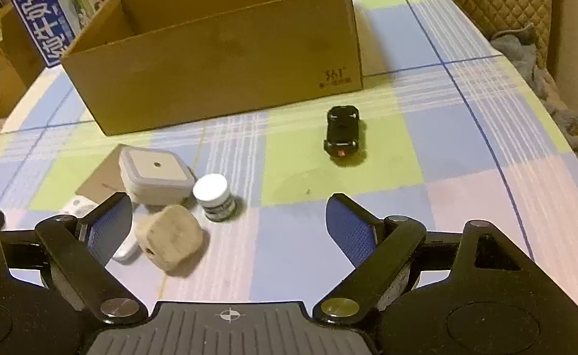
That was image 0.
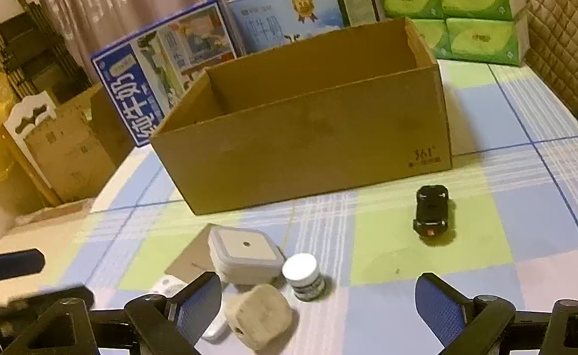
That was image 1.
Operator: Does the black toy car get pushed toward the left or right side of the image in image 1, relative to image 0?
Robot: right
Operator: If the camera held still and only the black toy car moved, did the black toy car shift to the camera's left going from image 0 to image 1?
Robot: no
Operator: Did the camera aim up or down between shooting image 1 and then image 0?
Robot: down
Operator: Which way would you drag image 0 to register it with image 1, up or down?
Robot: down
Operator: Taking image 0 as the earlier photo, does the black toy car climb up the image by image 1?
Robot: no
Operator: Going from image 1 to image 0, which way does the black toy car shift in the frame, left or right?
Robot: left
